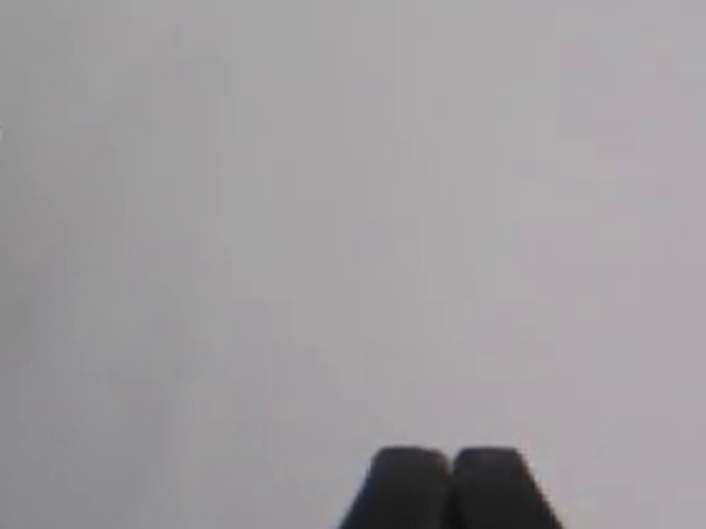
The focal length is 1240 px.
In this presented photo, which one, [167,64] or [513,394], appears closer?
[513,394]

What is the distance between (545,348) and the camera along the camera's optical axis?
1.054 meters

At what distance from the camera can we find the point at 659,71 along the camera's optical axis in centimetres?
105.4

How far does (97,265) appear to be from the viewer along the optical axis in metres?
1.469

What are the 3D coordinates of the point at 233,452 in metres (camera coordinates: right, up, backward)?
(-0.119, -0.187, -1.265)

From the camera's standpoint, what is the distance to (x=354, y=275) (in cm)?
122.2

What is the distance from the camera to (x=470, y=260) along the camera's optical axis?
44.63 inches

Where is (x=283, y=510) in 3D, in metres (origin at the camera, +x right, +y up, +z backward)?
(-0.065, -0.233, -1.204)

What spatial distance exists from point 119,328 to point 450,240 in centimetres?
44.9

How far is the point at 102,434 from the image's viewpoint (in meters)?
1.401

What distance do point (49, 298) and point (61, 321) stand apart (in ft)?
0.129

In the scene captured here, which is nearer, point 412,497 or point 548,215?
point 412,497

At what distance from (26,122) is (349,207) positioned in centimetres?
56.8

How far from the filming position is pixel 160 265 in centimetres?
140.3

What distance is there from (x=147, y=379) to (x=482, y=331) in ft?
1.433

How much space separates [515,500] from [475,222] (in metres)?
1.038

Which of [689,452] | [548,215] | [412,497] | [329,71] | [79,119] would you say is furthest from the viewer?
[79,119]

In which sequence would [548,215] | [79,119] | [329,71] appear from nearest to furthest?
[548,215] < [329,71] < [79,119]

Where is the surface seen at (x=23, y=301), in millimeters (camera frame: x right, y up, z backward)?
(-395, -43, -1538)

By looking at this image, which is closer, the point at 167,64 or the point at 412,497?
the point at 412,497

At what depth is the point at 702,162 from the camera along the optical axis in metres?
1.004

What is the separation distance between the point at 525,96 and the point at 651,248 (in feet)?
0.693

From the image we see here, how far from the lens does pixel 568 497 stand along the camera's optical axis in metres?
1.000
